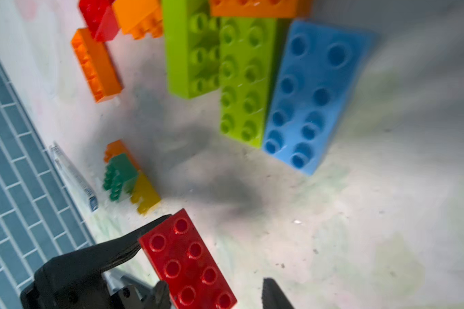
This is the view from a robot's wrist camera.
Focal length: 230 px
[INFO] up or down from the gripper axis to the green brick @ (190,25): up
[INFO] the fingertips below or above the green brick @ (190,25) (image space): below
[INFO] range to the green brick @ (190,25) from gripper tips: 13 cm
